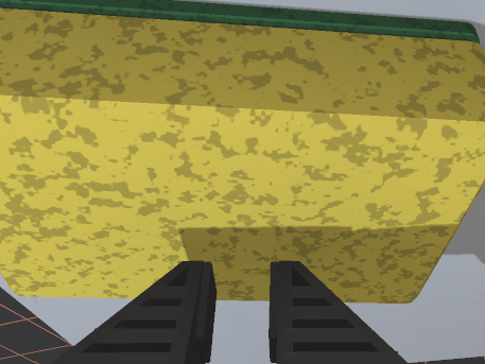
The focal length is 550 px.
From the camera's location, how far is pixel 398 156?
0.105m

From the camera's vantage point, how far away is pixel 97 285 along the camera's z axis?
0.148 m

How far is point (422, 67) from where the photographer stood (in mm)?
109

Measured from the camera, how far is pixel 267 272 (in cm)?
14.1

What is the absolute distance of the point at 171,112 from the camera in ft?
0.327

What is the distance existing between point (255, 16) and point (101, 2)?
32 mm

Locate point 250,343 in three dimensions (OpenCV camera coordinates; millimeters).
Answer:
(4, 77, 263)

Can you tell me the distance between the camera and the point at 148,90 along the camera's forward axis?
3.99 inches

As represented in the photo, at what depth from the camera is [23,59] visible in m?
0.106

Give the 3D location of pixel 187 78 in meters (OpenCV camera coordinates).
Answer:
(-0.010, -0.019, 0.104)

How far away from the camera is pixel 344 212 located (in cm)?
12.0

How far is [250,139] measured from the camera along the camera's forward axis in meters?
0.103

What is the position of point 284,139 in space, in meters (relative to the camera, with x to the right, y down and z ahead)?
(0.008, -0.008, 0.102)
